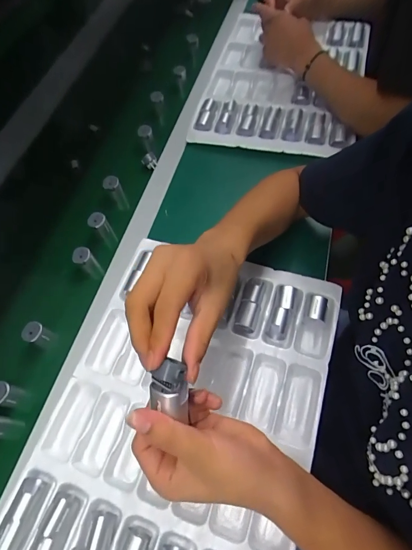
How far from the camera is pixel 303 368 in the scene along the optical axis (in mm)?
439

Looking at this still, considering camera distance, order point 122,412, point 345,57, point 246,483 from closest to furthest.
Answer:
1. point 246,483
2. point 122,412
3. point 345,57

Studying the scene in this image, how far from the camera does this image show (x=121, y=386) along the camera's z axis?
1.459 feet

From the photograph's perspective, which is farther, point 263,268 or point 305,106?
point 305,106

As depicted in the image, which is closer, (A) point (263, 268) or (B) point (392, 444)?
(B) point (392, 444)

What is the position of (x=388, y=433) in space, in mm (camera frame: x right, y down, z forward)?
(168, 146, 314)

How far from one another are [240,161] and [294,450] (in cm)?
48.1

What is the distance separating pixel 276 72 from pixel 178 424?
737 mm

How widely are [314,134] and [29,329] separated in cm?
57.5

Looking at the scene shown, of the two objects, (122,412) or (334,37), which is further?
(334,37)

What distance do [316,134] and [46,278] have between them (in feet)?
1.848

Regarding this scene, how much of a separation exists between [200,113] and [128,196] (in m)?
0.222

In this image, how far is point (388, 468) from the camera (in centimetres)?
30.8

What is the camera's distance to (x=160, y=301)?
0.255 meters

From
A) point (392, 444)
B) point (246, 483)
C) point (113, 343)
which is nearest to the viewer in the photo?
point (246, 483)

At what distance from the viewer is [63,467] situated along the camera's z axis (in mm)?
407

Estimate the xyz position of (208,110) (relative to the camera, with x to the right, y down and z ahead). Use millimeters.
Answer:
(5, -329, 684)

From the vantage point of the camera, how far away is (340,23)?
782 millimetres

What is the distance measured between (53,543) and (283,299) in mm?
383

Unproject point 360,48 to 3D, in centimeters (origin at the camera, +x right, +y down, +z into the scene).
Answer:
(33.2, -48.5, 73.0)

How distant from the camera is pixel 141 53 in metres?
0.829

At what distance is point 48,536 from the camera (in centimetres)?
35.9

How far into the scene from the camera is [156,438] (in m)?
0.251
